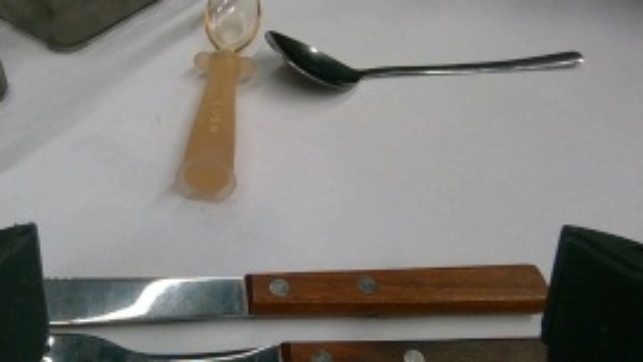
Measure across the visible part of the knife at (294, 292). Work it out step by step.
True span: about 1.3 cm
Endpoints: (294, 273), (295, 316)
Span in pixels = sqrt((295 - 294)^2 + (316 - 273)^2) = 43 px
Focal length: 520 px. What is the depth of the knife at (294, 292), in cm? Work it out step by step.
Depth = focal length * true span / span in pixels = 520 * 1.3 / 43 = 15.7 cm
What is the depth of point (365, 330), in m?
0.16
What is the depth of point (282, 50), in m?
0.23
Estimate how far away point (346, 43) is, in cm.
26.6
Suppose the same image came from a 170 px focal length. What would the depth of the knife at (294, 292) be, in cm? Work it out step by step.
Depth = focal length * true span / span in pixels = 170 * 1.3 / 43 = 5.1 cm
